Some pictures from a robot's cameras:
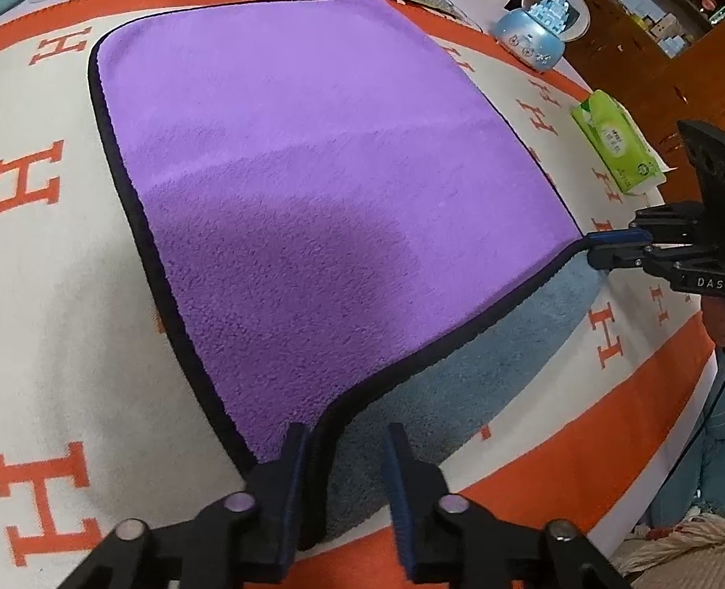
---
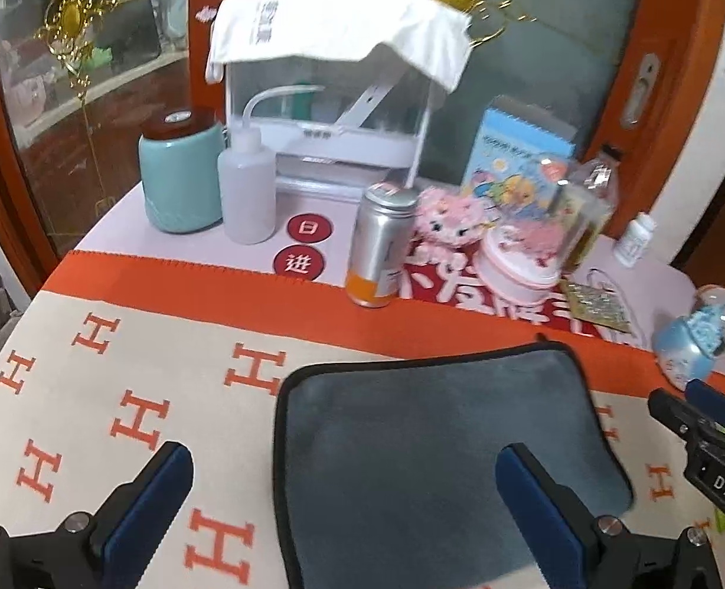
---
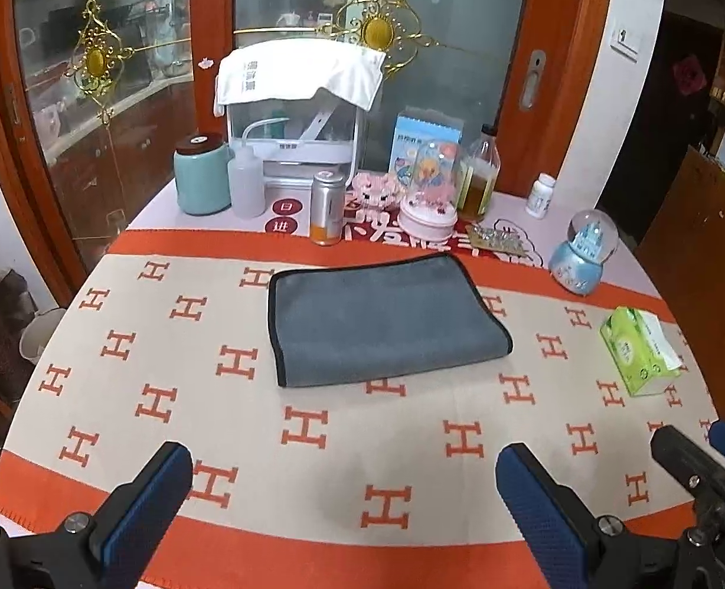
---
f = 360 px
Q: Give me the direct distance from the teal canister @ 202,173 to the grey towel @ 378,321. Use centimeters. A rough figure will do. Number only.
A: 40
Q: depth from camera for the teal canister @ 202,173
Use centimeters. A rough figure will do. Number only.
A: 56
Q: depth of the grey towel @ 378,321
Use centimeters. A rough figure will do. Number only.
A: 46
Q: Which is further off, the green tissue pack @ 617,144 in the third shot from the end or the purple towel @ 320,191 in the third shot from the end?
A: green tissue pack
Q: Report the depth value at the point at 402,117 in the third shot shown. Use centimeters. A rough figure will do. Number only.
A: 61
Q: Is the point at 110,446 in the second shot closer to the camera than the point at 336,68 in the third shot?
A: Yes
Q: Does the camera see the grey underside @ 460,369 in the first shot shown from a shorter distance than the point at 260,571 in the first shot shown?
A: No
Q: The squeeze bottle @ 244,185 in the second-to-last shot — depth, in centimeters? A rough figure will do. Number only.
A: 35
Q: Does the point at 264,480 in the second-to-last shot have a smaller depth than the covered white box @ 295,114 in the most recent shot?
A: Yes
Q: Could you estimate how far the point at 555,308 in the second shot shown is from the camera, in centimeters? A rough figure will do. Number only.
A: 41
